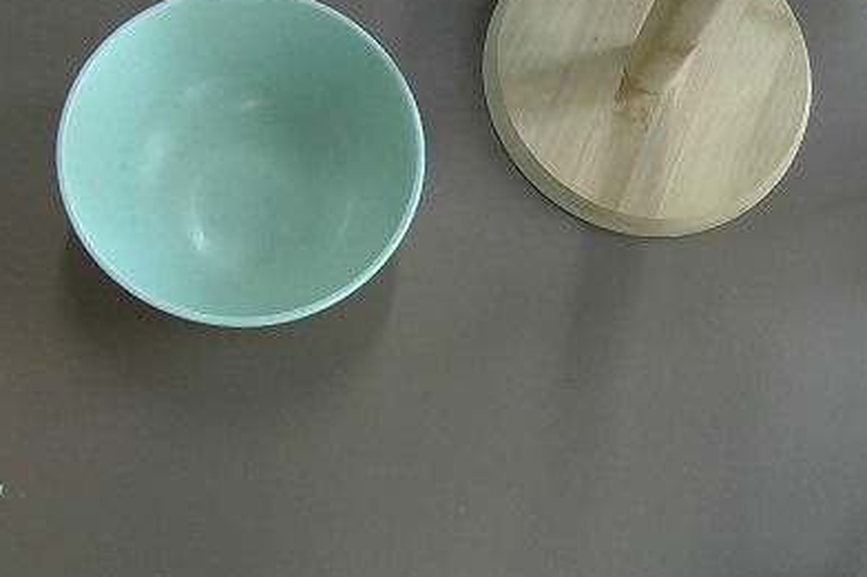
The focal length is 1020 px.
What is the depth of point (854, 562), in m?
0.438
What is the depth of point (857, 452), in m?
0.447
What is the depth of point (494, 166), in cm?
45.3
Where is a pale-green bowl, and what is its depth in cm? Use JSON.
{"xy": [239, 140], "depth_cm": 43.0}
